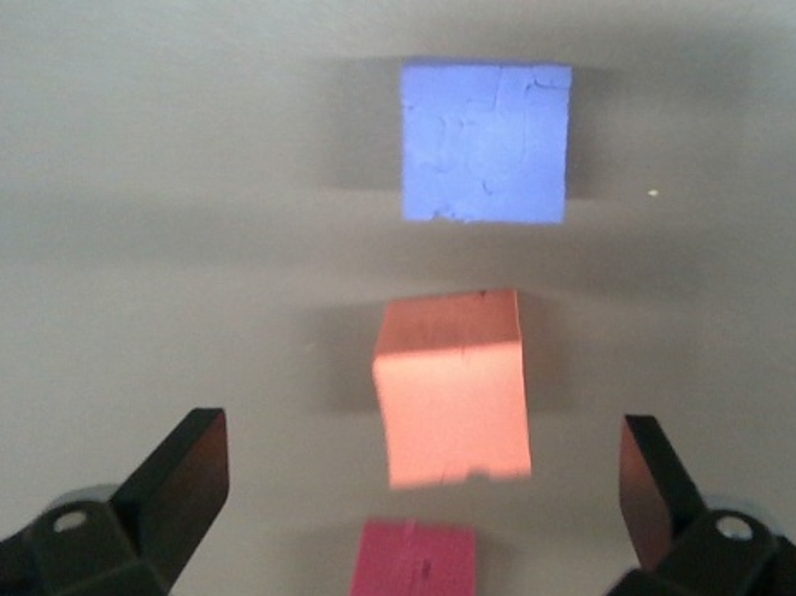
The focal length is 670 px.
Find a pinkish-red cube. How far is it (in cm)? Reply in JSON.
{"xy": [416, 565], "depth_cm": 33.4}
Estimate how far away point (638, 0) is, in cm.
28.9
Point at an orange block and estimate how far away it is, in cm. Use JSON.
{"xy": [453, 388], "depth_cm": 27.4}
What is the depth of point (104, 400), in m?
0.338
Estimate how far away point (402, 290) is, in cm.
32.4
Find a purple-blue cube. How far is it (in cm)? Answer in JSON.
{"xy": [485, 145], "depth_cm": 24.8}
